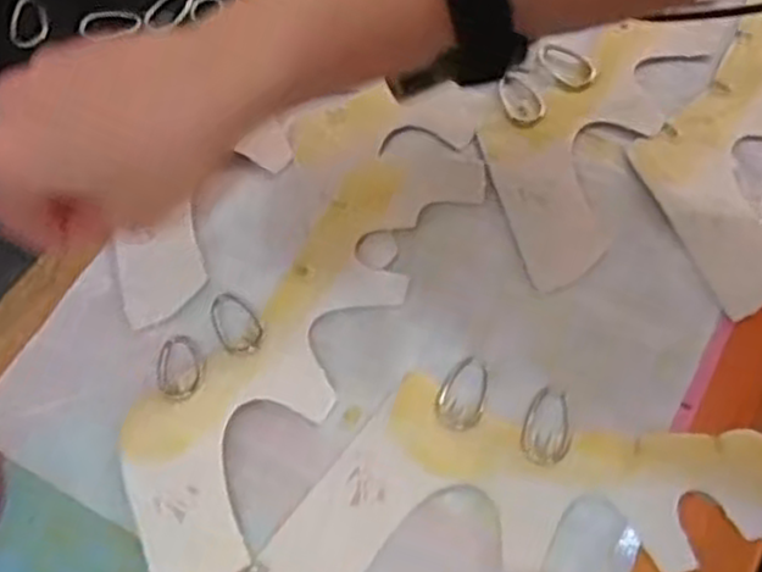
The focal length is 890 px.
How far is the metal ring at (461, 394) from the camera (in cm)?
38.1
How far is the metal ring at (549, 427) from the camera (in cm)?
37.5
